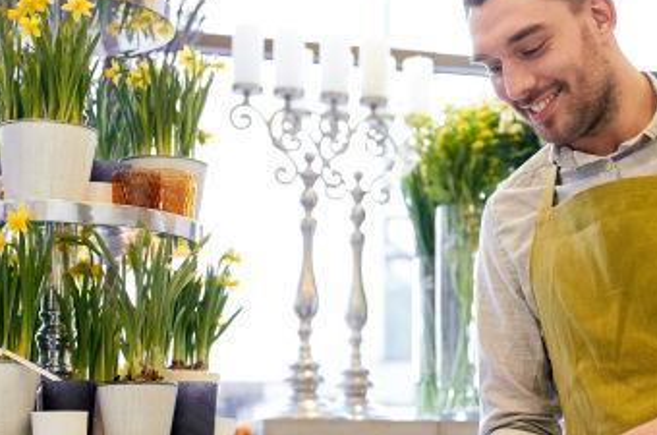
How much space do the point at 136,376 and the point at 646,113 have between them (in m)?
0.86

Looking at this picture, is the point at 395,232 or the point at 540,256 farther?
the point at 395,232

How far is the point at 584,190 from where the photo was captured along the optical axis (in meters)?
1.89

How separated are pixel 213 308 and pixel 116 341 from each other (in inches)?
7.6

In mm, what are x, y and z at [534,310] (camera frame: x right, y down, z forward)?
(308, 139, 1994)

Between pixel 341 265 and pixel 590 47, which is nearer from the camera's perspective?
pixel 590 47

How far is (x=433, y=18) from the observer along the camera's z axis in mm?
4704

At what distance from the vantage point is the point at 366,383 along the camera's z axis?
3.30 metres

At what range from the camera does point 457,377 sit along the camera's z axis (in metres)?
3.19

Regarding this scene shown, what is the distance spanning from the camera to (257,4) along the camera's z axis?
4.59 meters

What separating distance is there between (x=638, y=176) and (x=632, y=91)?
0.18 m

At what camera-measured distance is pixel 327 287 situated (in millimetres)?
4163

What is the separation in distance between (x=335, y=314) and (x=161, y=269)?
215 centimetres

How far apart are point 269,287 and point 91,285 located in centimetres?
204

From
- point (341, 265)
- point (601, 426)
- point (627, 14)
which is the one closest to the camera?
point (601, 426)

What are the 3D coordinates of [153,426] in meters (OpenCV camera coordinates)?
(-0.26, 0.31, 2.01)

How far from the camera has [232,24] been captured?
177 inches

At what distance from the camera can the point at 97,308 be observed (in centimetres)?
206

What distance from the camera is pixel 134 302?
2.12 m

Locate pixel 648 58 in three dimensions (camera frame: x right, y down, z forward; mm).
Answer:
(1185, -589, 4921)

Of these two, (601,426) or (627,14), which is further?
(627,14)

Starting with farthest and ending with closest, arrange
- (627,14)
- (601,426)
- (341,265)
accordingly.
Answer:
(627,14) → (341,265) → (601,426)

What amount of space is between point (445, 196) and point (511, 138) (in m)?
0.22
